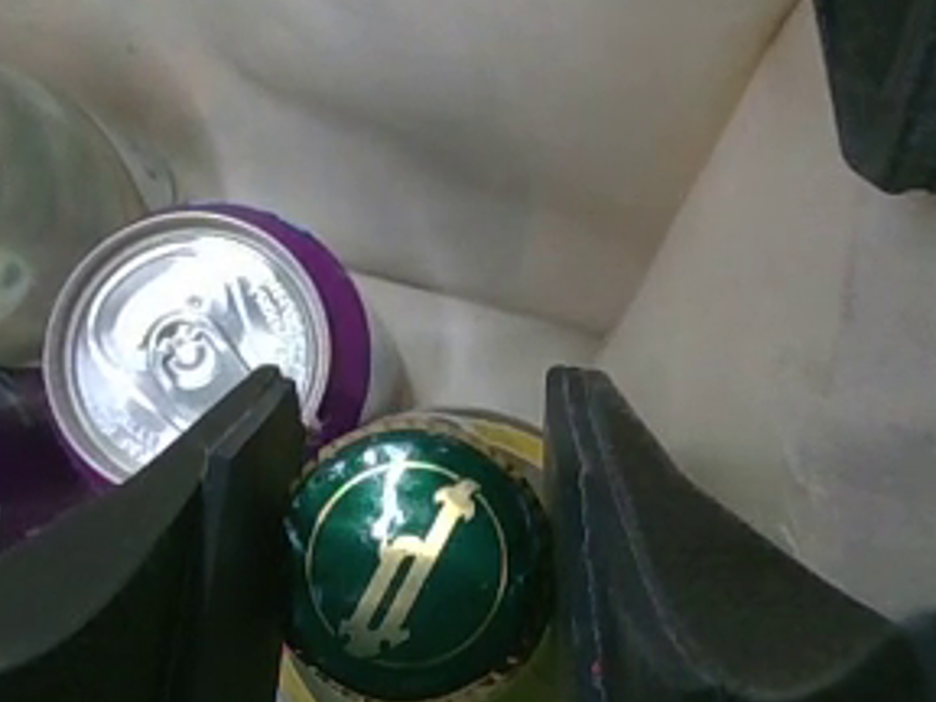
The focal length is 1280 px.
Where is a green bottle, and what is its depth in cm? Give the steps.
Pixel: (420, 541)
Edges: (290, 624), (550, 624)
Apparent size = 550 - 290 = 260 px
Physical size ≈ 2.4 cm
Distance = focal length · physical size / apparent size = 1280 · 2.4 / 260 = 11.8 cm
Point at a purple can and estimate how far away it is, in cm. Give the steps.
Pixel: (209, 290)
Edges: (42, 366), (364, 302)
Apparent size = √((364 - 42)² + (366 - 302)²) = 328 px
Physical size ≈ 6.2 cm
Distance = focal length · physical size / apparent size = 1280 · 6.2 / 328 = 24.2 cm
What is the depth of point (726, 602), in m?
0.080
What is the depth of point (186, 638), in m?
0.092
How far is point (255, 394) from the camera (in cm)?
13.3
